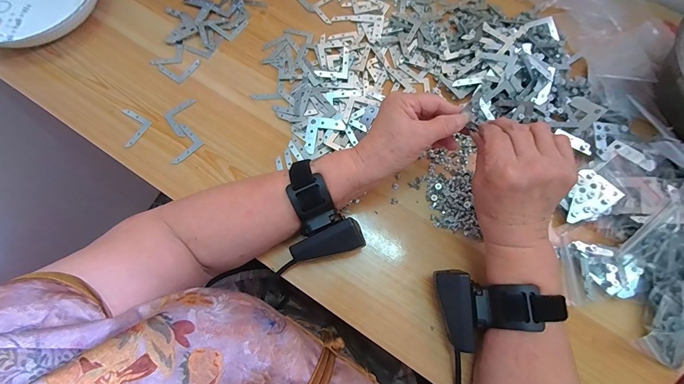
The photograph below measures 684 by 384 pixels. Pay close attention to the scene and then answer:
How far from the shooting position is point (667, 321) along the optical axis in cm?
29.4

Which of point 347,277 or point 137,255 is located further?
point 347,277

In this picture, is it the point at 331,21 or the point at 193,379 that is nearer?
the point at 193,379

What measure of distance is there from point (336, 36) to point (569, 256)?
38.8 cm

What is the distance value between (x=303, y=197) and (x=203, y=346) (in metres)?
0.139

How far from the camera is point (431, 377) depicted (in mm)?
293

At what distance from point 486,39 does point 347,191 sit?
28.5cm

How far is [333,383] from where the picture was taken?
0.672 ft

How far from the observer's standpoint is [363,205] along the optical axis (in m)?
0.345

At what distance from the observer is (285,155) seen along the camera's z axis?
1.188ft

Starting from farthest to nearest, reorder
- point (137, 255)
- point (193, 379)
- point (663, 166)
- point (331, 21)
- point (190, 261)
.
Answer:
point (331, 21), point (663, 166), point (190, 261), point (137, 255), point (193, 379)

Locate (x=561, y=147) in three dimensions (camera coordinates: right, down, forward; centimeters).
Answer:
(18.1, -3.7, 25.1)

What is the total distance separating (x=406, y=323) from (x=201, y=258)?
209 millimetres

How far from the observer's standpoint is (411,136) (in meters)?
0.265

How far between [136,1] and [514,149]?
0.538 meters

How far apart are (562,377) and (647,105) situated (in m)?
0.371

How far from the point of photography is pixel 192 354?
0.169 metres

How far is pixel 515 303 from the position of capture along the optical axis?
0.249 metres

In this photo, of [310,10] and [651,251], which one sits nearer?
[651,251]

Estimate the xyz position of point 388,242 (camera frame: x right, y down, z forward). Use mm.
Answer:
(52, 56, 333)

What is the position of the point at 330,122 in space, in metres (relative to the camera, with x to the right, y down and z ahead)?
(-0.013, -0.084, 0.367)

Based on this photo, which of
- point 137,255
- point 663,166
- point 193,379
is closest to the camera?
point 193,379

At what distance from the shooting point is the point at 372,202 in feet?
1.139
